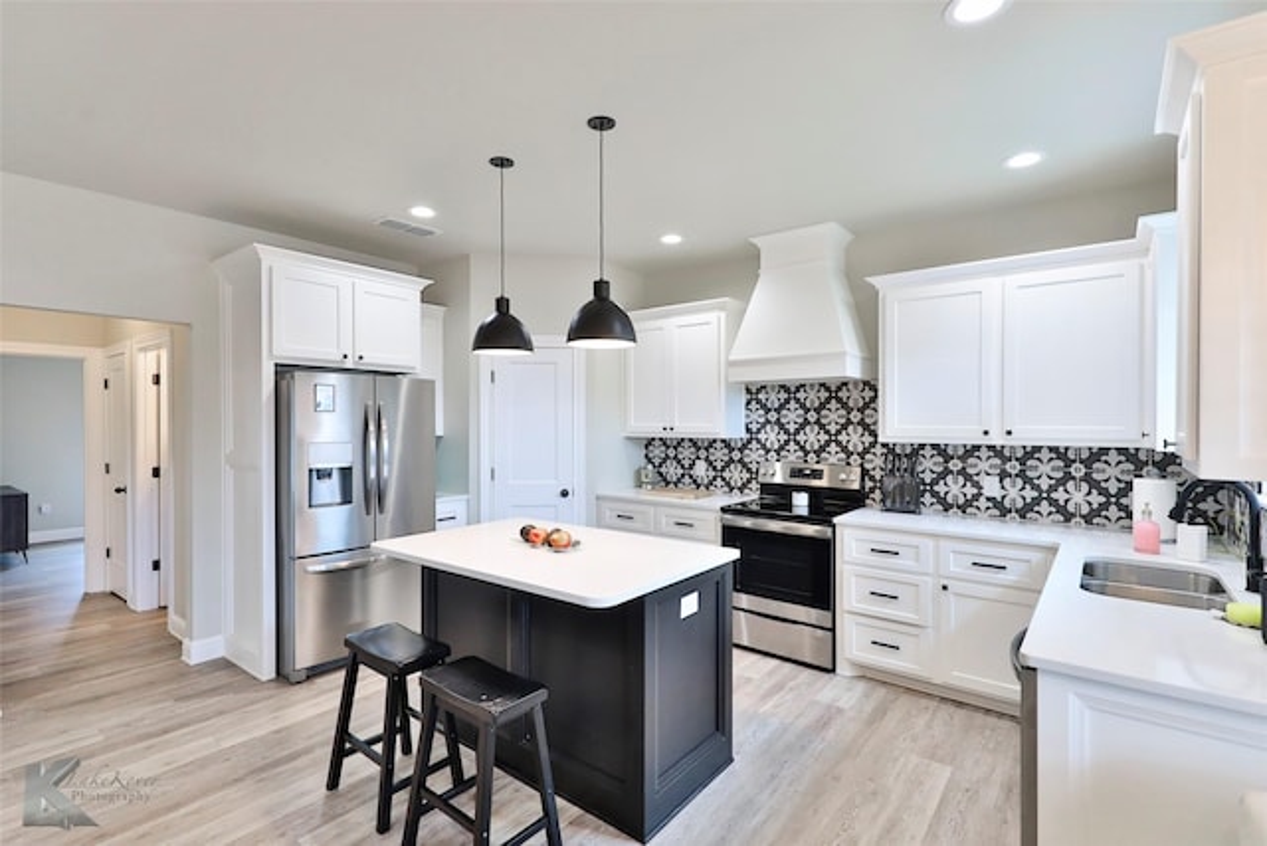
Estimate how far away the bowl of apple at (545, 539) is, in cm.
277.9
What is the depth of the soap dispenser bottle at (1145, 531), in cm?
267.8
